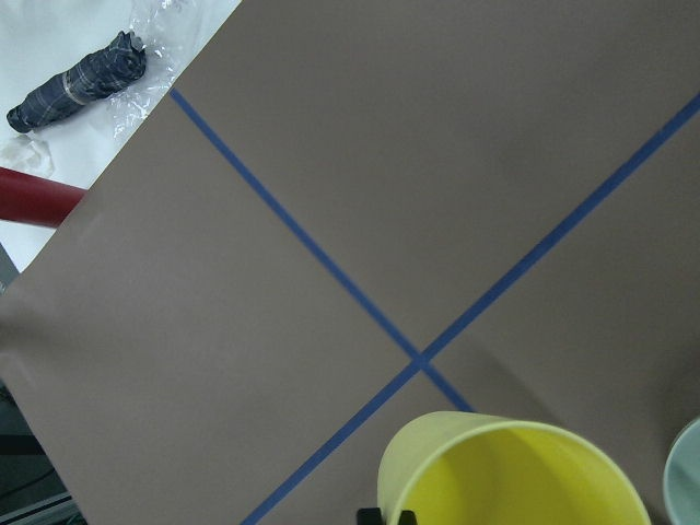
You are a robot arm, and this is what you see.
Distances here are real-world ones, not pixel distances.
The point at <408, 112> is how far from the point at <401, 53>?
0.058 metres
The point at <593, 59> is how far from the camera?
0.413 metres
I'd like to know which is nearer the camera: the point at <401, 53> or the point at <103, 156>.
the point at <401, 53>
